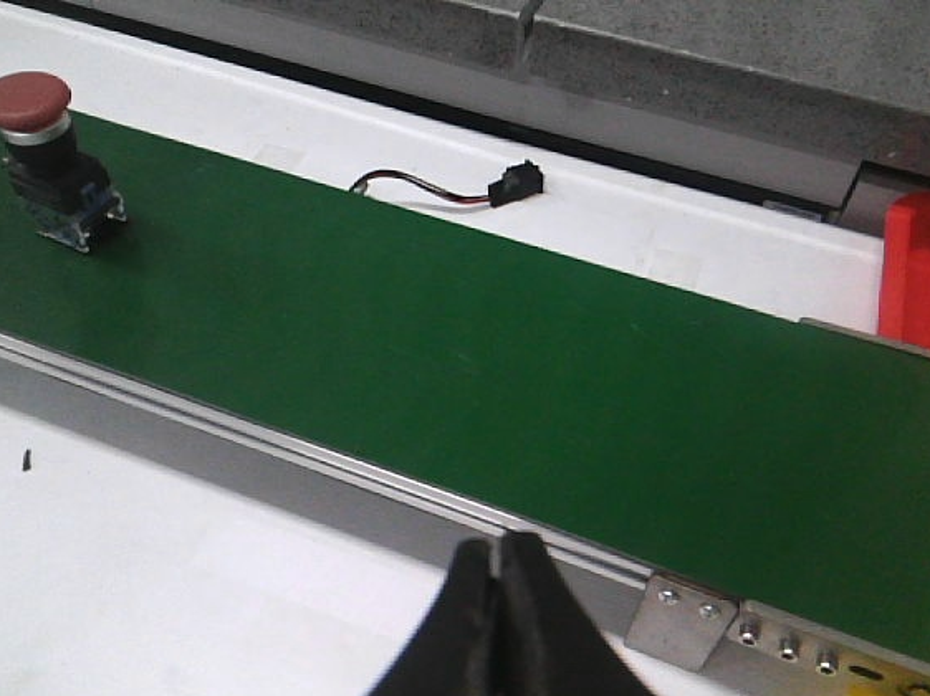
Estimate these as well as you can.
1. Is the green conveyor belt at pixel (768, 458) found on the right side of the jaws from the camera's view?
yes
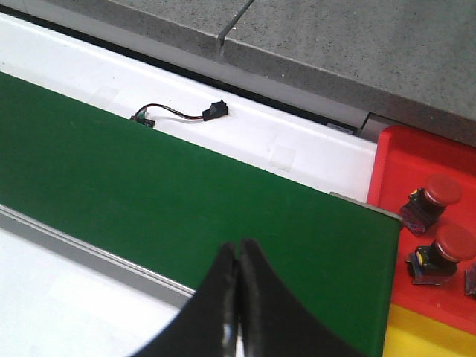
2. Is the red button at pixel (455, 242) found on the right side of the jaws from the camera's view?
yes
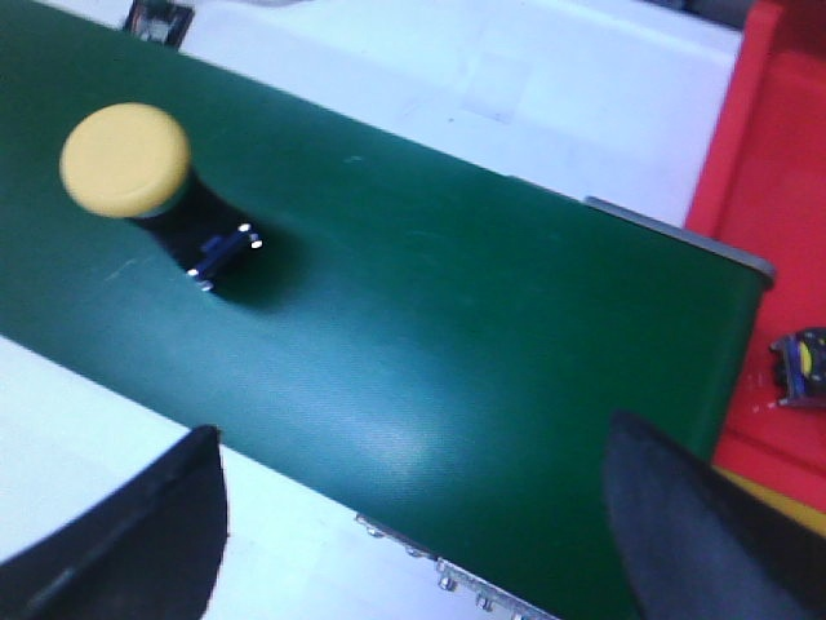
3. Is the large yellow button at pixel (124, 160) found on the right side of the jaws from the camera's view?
no
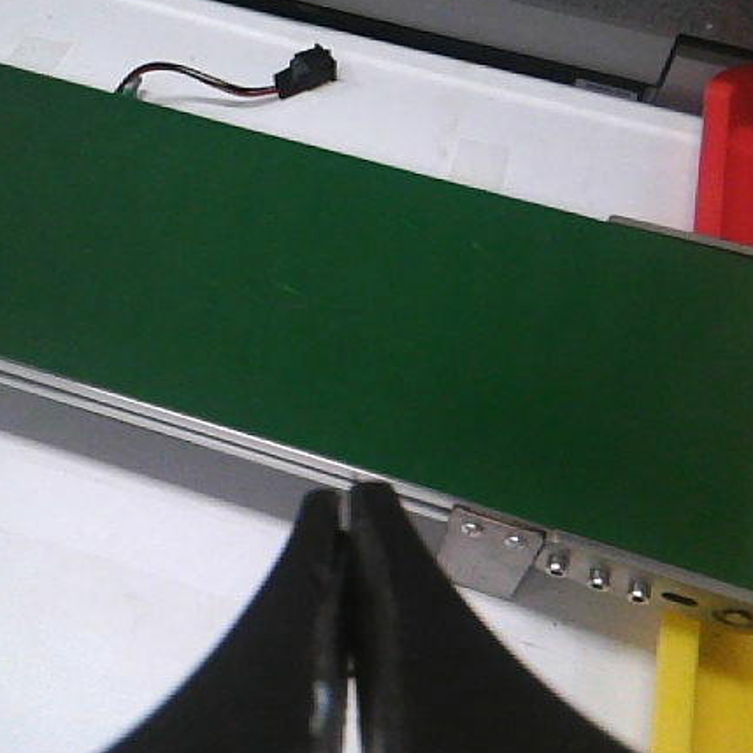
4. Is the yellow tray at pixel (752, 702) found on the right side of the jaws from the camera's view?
yes
